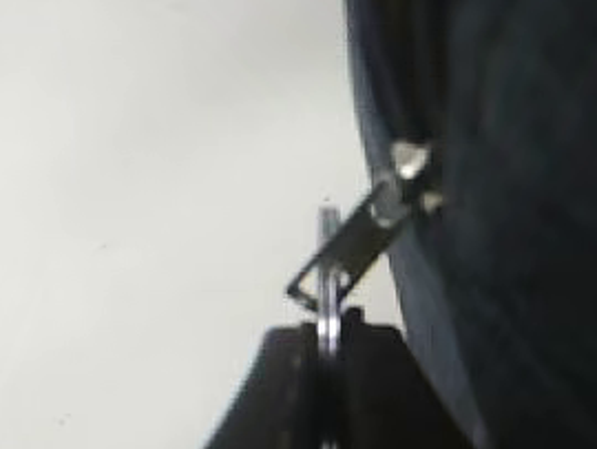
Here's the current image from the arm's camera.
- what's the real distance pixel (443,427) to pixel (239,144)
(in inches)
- 5.3in
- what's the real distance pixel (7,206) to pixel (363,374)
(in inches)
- 5.3in
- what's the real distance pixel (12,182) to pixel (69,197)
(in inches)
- 0.5in
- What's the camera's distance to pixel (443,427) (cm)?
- 9.5cm
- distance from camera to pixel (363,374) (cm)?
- 10.4cm
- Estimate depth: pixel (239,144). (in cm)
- 22.2cm
